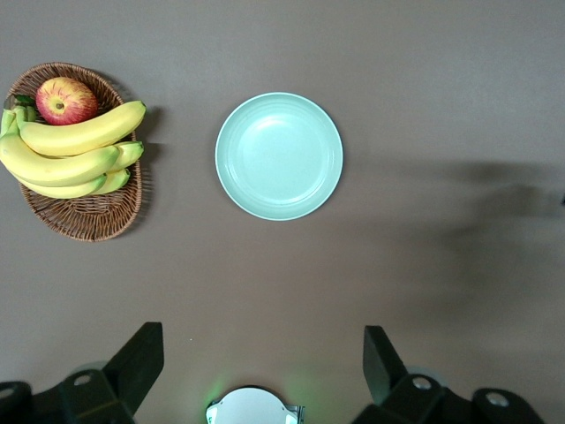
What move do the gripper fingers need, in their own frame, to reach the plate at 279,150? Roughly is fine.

0 cm right / 13 cm up / 40 cm forward

